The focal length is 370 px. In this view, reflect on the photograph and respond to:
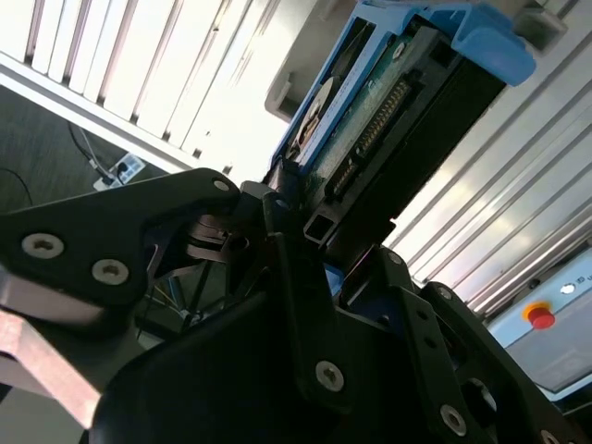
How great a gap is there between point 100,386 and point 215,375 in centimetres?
1.9

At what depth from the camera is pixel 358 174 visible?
12.0 cm

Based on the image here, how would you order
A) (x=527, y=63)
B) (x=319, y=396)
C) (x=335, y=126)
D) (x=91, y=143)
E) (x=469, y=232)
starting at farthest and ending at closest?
(x=91, y=143) → (x=469, y=232) → (x=335, y=126) → (x=527, y=63) → (x=319, y=396)

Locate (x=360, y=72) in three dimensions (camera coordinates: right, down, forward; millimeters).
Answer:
(25, -57, 142)

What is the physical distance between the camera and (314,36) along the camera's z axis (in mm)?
361

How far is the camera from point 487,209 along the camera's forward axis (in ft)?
1.512

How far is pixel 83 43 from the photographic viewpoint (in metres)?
0.379

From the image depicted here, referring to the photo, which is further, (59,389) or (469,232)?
(469,232)

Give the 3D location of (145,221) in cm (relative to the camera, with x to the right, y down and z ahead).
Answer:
(-3.5, 0.1, 8.6)

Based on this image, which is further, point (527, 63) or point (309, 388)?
point (527, 63)

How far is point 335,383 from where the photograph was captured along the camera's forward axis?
0.221 feet

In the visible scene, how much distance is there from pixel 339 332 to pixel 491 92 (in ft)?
0.263

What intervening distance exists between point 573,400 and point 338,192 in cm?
240.7

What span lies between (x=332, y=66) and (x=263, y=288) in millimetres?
160

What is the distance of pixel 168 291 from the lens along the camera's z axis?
1.639m

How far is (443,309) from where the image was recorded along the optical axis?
0.119m

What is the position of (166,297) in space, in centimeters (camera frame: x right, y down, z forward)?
(-58.0, 35.5, 166.1)

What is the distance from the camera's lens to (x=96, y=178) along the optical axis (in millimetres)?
1408

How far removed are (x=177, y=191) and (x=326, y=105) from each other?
110mm

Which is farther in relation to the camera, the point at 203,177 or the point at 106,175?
the point at 106,175

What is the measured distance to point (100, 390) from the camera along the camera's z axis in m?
0.061

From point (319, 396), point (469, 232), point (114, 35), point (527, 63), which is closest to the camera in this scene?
point (319, 396)
